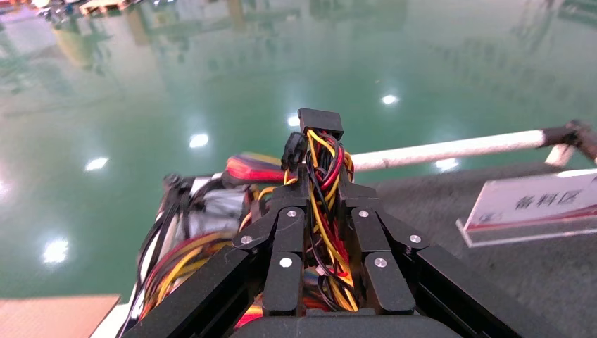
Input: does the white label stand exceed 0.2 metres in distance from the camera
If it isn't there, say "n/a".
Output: Yes
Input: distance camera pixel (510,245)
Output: About 0.419 metres from the camera.
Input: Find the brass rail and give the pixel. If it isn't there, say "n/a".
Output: n/a
